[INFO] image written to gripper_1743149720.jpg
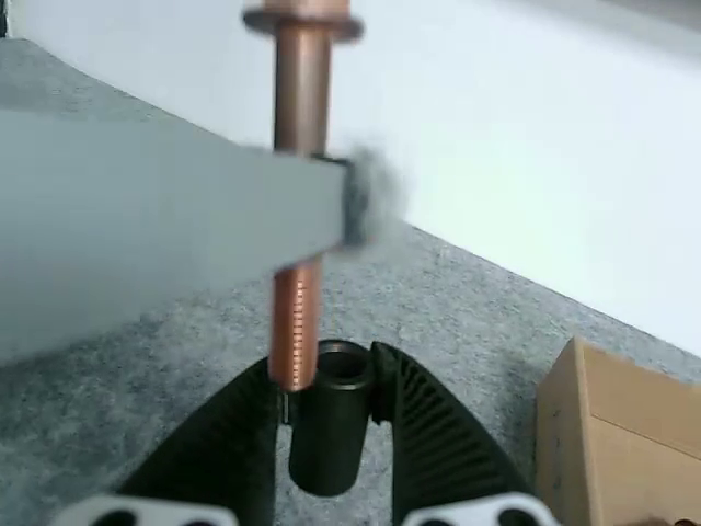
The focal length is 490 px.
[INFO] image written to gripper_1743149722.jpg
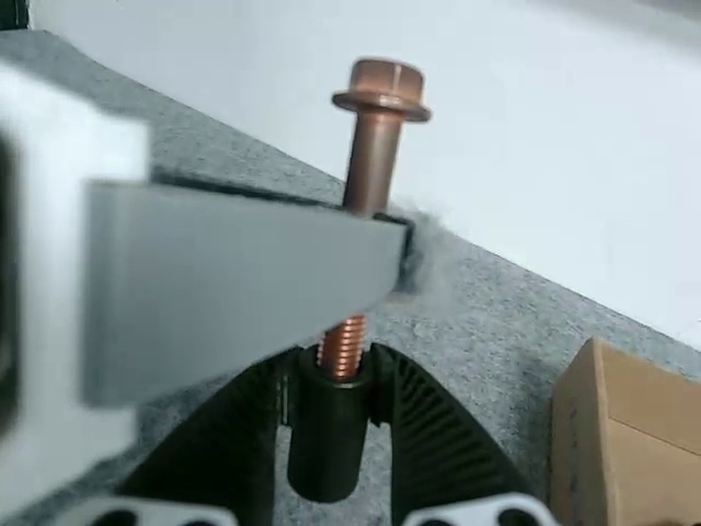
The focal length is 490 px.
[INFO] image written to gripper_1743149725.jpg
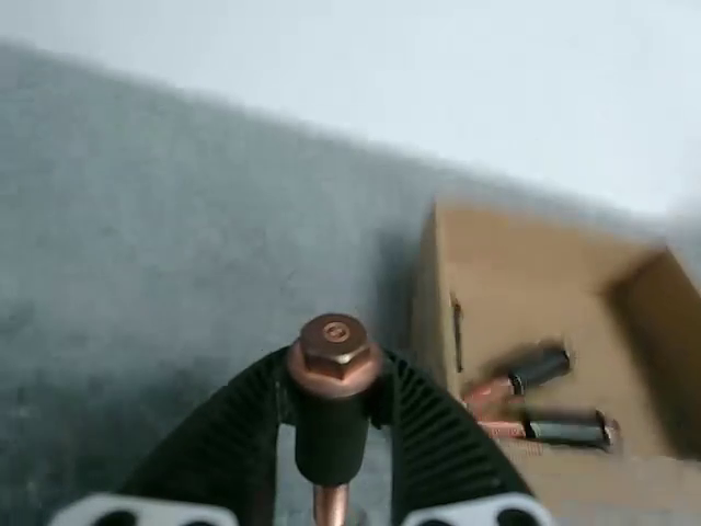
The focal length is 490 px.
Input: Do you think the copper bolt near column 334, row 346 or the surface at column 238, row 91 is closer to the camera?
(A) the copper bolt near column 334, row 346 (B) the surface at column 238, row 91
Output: A
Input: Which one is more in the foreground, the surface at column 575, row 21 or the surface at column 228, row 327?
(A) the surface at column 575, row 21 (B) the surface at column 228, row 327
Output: B
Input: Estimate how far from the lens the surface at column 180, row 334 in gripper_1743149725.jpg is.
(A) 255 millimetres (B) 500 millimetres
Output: A
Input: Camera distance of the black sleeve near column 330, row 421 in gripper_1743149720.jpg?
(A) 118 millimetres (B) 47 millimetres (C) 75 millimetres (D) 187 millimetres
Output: A
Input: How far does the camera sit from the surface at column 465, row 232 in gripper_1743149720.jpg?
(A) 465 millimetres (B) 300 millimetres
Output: A
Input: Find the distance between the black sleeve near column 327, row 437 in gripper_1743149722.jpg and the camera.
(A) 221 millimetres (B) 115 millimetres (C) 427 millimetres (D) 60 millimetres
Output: B
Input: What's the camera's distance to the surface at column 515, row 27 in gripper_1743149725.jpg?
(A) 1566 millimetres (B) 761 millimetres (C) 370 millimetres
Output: C
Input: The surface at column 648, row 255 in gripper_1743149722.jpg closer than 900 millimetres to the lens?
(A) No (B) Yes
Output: B
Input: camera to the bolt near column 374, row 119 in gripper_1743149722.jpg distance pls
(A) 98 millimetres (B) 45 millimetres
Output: A
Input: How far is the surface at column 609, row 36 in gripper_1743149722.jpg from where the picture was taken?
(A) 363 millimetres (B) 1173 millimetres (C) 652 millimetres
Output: A
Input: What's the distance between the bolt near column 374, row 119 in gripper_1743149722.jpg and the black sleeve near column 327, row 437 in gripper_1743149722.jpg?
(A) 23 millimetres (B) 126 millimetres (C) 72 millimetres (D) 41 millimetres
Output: C
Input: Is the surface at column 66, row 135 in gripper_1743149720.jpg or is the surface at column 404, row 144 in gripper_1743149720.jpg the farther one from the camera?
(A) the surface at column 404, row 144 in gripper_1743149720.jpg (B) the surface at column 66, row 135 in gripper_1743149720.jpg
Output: A
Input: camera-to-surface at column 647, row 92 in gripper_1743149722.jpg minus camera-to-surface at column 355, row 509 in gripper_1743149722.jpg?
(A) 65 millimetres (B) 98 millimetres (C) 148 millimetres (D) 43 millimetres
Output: C
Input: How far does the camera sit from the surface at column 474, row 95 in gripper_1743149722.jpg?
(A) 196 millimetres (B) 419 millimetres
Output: B
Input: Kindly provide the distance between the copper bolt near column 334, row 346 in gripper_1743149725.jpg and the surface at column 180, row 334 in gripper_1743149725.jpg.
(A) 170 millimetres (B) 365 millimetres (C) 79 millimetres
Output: A
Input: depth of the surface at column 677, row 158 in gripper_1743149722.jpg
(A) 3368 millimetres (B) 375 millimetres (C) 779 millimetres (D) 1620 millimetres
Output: B
